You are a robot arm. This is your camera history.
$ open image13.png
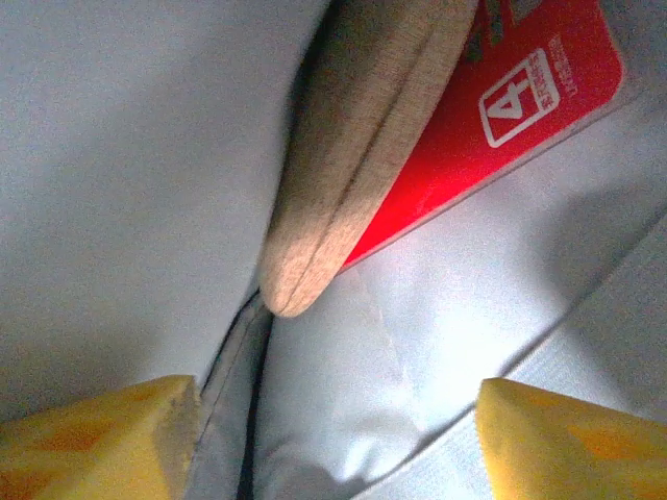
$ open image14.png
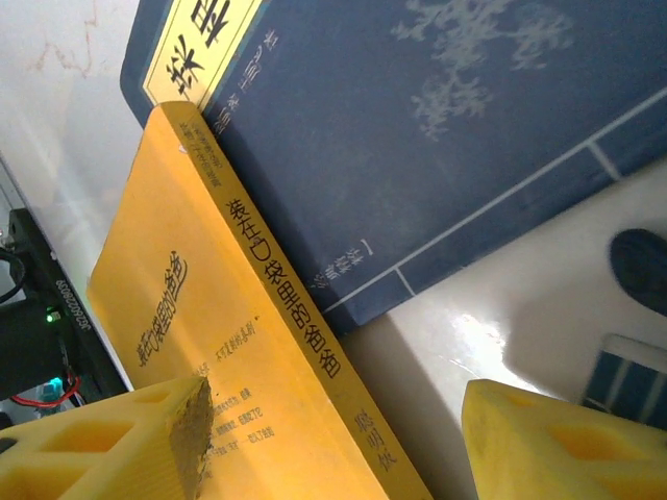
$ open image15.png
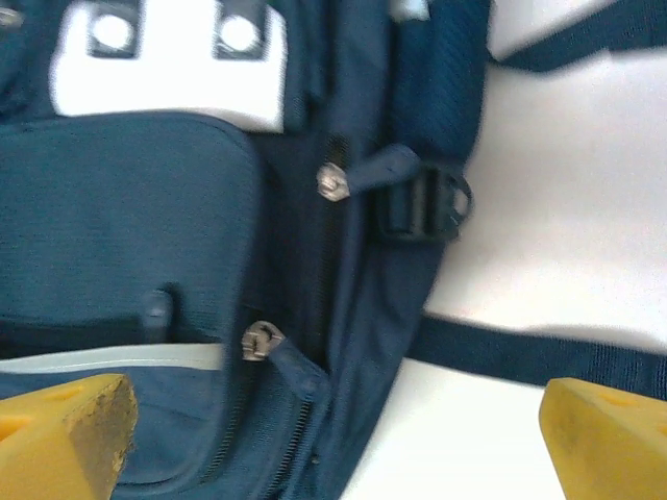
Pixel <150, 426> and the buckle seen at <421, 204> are 5.5 inches apart.
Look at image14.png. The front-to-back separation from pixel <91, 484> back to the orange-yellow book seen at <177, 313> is 4.1 inches.
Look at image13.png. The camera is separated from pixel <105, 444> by 2.4 inches.
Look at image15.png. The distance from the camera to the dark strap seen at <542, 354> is 7.4 inches.
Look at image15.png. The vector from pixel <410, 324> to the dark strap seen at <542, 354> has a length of 2.8 inches.
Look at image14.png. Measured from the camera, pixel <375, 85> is 3.7 inches away.
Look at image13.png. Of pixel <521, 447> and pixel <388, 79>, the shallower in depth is pixel <521, 447>.
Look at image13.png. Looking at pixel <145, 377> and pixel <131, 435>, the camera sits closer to pixel <131, 435>.
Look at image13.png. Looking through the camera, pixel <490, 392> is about 3.4 inches away.
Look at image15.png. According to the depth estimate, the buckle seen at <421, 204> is 6.1 inches from the camera.
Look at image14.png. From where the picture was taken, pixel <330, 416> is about 4.4 inches away.
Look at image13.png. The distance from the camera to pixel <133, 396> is 3.1 inches.
